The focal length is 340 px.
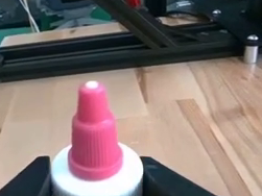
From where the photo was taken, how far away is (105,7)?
1.175 ft

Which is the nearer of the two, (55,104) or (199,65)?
(55,104)

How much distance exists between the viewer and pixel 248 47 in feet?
1.240

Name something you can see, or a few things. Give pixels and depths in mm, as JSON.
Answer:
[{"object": "food coloring bottle", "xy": [93, 148], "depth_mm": 86}, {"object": "white cap", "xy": [65, 184], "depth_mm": 87}]

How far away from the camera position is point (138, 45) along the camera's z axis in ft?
1.310

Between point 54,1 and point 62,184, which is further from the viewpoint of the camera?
point 54,1

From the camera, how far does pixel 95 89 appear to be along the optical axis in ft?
0.281

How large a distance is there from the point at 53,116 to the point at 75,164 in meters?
0.223

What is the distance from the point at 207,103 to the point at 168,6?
0.302m

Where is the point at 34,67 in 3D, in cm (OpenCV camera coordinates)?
(-11.0, -3.5, 37.3)

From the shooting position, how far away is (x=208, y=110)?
305mm

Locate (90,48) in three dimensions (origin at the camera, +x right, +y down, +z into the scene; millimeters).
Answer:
(-52, -61, 418)

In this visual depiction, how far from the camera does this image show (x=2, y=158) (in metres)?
0.251

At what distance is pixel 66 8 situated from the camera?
0.710 metres

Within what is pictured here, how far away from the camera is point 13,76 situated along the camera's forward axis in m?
0.372

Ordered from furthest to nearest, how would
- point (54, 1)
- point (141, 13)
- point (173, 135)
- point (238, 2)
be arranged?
point (54, 1) > point (238, 2) > point (141, 13) > point (173, 135)

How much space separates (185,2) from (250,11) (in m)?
0.136

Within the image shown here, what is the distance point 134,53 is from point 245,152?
0.175m
